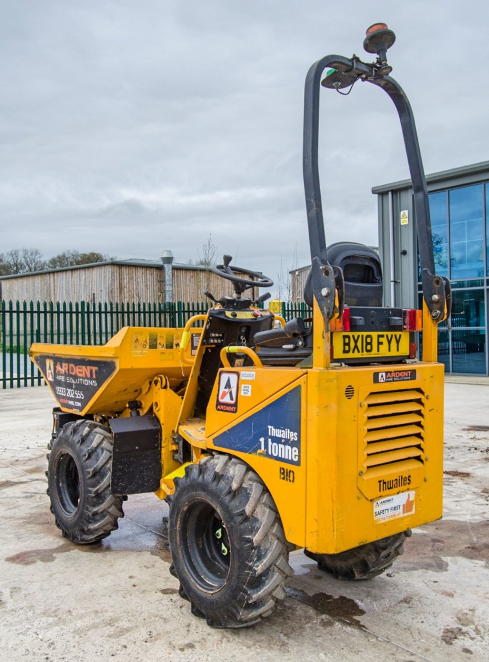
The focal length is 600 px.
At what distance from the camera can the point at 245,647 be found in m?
3.03

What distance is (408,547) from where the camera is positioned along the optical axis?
4.49 m

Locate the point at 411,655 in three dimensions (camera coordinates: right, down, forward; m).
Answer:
(0.83, 1.60, 2.94)

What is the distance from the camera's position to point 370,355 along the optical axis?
3209mm

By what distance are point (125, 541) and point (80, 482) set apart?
25.0 inches

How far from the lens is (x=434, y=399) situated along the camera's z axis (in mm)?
3389

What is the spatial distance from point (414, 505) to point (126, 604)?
178 centimetres

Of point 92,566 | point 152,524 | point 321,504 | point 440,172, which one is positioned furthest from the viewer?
point 440,172

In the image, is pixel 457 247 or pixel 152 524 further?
pixel 457 247

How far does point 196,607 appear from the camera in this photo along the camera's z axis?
130 inches

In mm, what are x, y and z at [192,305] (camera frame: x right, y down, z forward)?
(-1614, -788, 18531)

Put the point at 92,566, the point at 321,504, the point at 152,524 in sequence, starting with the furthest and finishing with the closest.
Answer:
1. the point at 152,524
2. the point at 92,566
3. the point at 321,504

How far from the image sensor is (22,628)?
325cm

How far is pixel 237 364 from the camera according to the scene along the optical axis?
3877mm

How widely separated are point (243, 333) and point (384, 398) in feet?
4.48

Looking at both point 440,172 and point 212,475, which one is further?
point 440,172

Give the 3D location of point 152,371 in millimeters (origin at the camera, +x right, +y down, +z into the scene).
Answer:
(-672, 298, 4375)

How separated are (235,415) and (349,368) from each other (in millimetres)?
736

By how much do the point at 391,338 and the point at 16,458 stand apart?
567 centimetres

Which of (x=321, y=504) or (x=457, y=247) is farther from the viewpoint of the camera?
(x=457, y=247)

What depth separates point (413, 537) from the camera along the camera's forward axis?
4707mm

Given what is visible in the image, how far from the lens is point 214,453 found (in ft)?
11.7

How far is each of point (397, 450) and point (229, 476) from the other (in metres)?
0.92
